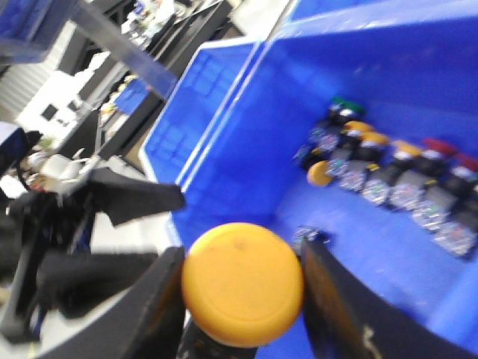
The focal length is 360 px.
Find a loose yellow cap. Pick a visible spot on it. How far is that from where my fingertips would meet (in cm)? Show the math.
Where the fingertips would meet: pixel (243, 271), depth ≈ 11.7 cm
Loose yellow cap: pixel (320, 174), depth ≈ 53.3 cm
Forward = object depth − fingertip depth = 53.3 − 11.7 = 41.6 cm
Right of the fingertips ≈ 11.4 cm
Down from the fingertips ≈ -2.8 cm
Straight-line distance = √(forward² + right² + down²) = √(41.6² + 11.4² + (-2.8)²) = 43.2 cm
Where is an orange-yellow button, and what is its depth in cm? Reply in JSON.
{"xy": [243, 287], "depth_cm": 10.5}
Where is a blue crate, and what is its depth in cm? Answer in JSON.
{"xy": [358, 90], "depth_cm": 52.1}
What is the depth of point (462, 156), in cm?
37.4
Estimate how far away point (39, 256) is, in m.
0.23
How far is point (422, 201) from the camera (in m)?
0.37
